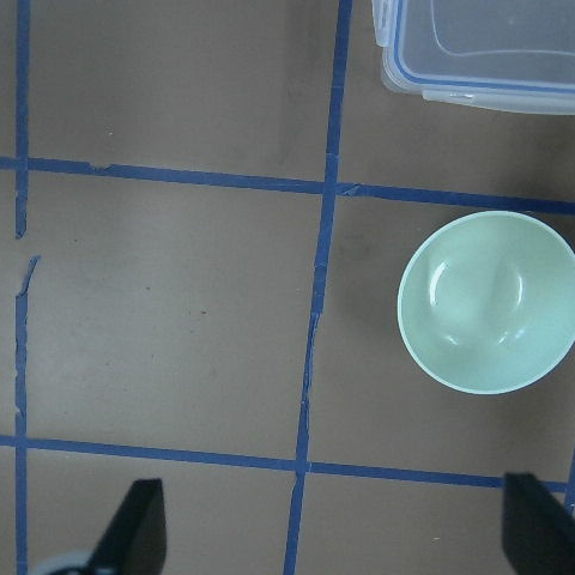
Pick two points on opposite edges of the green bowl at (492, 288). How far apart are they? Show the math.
True size ~ 13.5 cm
Edges: (491, 211), (491, 393)
Apparent size = 393 - 211 = 182 px
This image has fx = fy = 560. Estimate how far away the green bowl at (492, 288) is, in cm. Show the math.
Distance = focal length * true size / apparent size = 560 * 13.5 / 182 = 41.5 cm
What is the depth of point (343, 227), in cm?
45.1
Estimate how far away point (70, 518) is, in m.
0.50
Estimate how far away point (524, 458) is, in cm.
48.4
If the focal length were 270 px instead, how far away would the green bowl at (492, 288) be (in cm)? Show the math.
Distance = focal length * true size / apparent size = 270 * 13.5 / 182 = 20.0 cm
